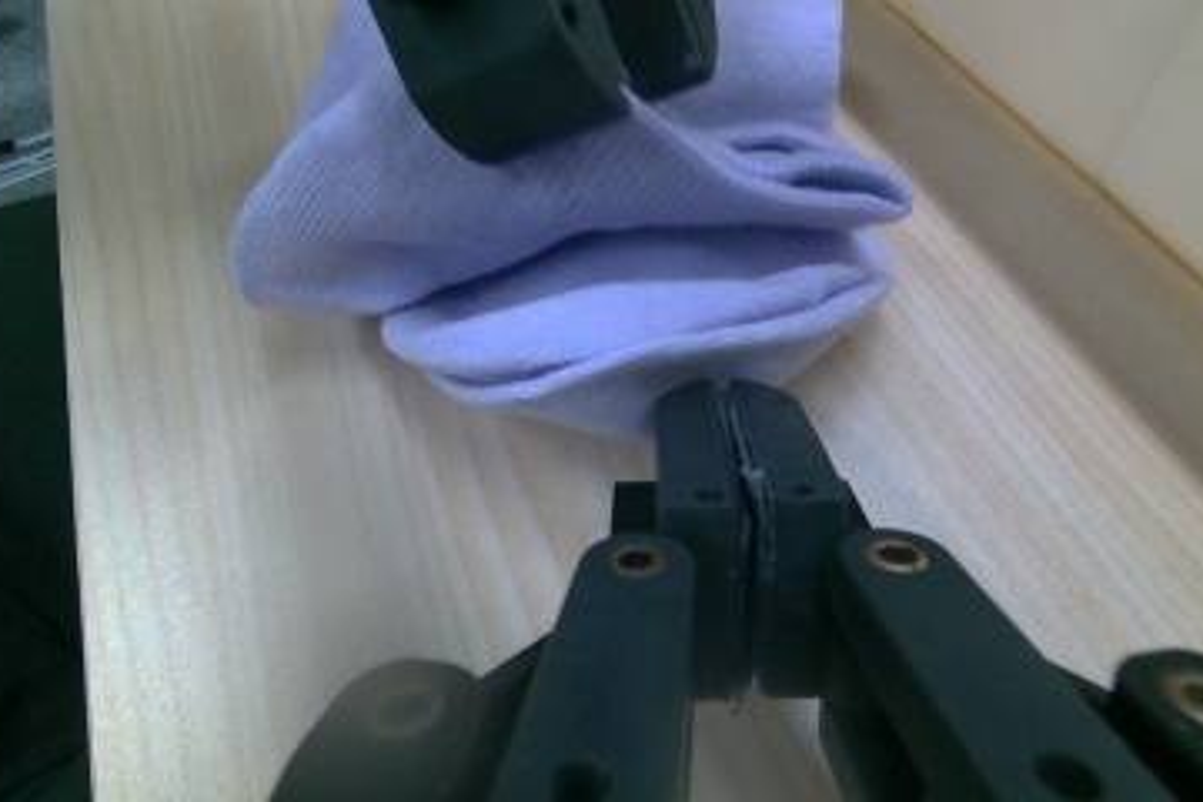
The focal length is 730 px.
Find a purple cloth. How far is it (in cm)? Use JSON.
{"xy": [603, 272], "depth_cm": 9.7}
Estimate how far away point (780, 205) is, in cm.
9.5
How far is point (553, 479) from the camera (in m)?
0.12
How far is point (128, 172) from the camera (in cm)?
15.7
